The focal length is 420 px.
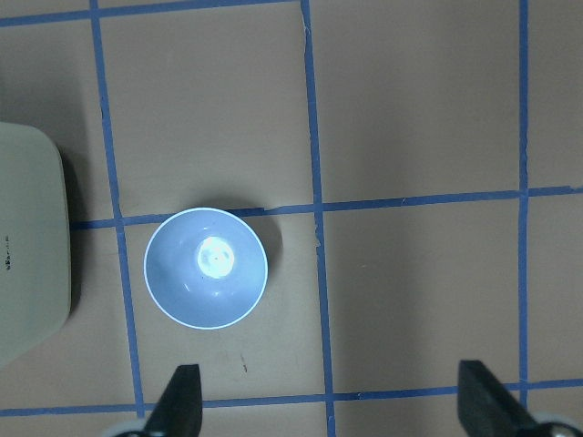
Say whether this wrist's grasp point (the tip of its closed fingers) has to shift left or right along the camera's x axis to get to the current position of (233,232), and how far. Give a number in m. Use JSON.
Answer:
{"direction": "left", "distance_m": 0.083}

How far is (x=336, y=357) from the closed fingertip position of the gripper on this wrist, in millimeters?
384

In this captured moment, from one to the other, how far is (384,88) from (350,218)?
155 mm

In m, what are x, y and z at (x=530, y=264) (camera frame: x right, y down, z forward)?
(0.282, 0.053, 0.503)

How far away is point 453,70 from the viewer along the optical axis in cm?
48.2

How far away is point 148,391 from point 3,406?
0.19 meters

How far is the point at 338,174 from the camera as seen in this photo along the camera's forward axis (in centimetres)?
49.9

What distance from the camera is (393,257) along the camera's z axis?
508 millimetres

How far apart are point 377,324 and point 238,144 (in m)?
0.28

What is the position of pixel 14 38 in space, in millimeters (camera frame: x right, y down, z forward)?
(-326, -212, 489)

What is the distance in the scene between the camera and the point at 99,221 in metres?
0.51

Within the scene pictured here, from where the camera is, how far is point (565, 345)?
0.51 m

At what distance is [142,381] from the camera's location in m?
0.54

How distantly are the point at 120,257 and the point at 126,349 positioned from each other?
0.12 metres

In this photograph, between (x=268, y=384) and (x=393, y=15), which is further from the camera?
(x=268, y=384)

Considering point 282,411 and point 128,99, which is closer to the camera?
point 128,99

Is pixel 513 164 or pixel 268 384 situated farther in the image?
pixel 268 384

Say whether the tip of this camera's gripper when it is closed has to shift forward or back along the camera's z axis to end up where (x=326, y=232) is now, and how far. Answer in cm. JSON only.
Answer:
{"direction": "forward", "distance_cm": 34.7}

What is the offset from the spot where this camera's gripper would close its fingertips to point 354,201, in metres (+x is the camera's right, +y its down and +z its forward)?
(0.060, -0.080, 0.342)

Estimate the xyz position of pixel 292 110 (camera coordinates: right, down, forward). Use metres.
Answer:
(-0.001, -0.128, 0.492)

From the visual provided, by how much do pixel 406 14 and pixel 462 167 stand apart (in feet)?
0.61

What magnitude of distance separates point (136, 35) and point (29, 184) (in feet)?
0.67

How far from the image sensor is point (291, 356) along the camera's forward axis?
0.53 metres

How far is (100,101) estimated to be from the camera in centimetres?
49.5

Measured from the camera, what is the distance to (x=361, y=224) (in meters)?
0.51
